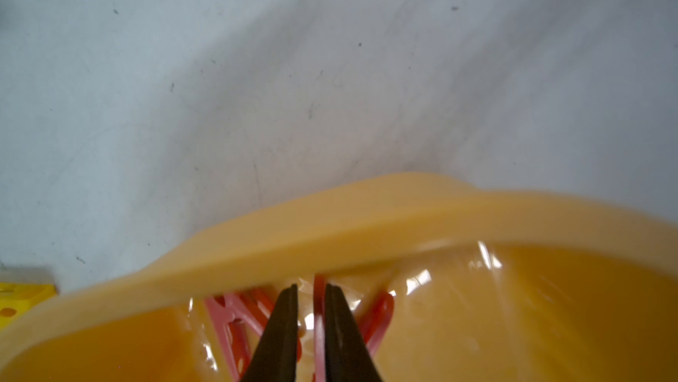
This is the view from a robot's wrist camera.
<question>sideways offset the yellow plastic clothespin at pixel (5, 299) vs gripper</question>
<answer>0.145 meters to the left</answer>
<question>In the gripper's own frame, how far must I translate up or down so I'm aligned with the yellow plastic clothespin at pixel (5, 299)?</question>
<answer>0.024 meters down</answer>
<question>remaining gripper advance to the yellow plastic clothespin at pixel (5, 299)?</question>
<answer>0.017 meters</answer>
